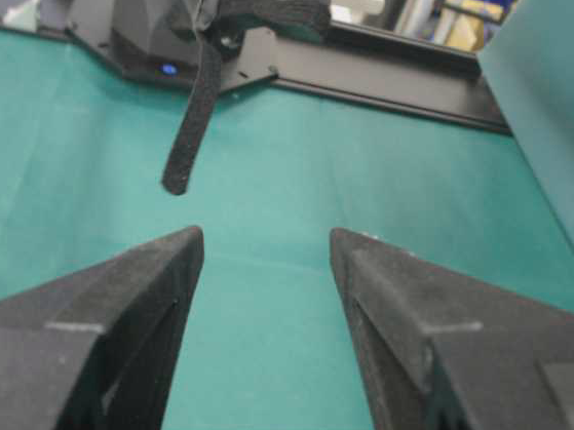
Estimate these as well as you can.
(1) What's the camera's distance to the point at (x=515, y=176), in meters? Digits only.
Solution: 0.649
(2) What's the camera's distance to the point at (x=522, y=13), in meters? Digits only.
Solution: 0.774
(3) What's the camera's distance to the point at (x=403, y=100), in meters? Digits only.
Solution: 0.685
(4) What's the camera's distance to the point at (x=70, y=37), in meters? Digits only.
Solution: 0.594
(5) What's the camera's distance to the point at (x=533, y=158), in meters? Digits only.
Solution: 0.668
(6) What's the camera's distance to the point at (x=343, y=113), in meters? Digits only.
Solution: 0.645
